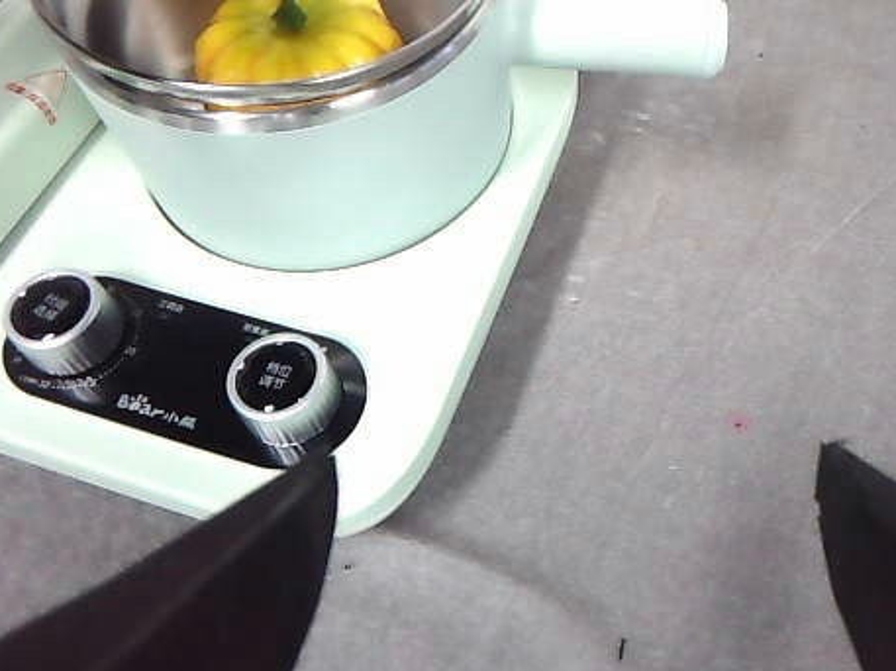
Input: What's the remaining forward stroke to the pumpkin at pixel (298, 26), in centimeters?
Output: 24.3 centimeters or so.
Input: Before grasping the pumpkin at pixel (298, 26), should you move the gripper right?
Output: no
